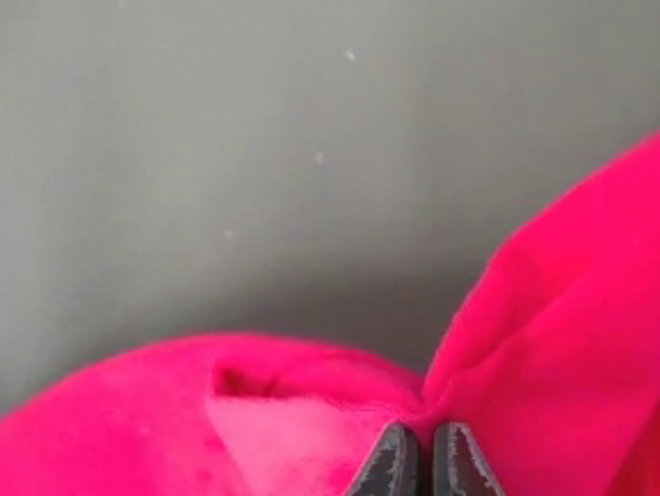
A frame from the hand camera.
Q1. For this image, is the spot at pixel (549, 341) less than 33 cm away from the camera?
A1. yes

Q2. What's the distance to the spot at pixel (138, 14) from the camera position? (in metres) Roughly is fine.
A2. around 0.27 m

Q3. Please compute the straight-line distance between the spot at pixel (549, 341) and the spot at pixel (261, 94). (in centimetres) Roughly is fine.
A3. around 12 cm

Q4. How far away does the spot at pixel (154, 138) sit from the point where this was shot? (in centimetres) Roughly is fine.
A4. around 27 cm

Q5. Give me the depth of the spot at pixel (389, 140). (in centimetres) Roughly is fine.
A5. around 23 cm

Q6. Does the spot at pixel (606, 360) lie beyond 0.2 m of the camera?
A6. no

